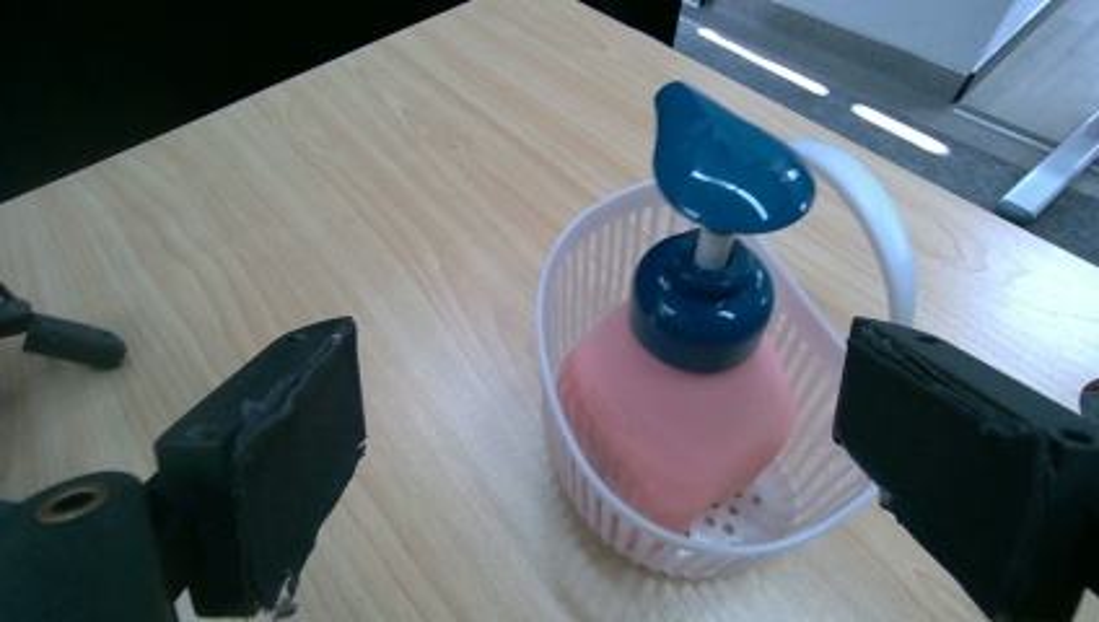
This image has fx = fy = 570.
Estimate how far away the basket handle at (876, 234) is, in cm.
15.9
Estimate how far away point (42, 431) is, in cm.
28.0
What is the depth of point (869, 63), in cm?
142.1
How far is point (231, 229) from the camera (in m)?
0.356
